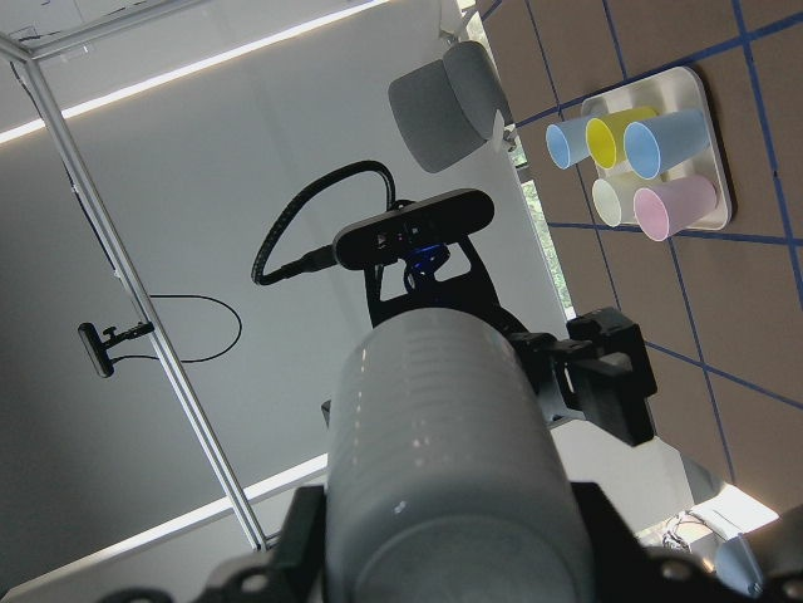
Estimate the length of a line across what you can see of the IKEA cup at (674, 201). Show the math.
True size ≈ 6.4 cm
Edges: (665, 183), (687, 226)
Apparent size = √((687 − 665)² + (226 − 183)²) = 48 px
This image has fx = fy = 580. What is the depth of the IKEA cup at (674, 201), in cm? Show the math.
Depth = focal length × true size ÷ apparent size = 580 × 6.4 ÷ 48 = 77.3 cm
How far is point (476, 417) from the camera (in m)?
0.126
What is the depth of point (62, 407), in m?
2.441
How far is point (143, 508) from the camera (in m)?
2.568
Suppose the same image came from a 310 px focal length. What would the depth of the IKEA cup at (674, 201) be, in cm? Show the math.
Depth = focal length × true size ÷ apparent size = 310 × 6.4 ÷ 48 = 41.3 cm
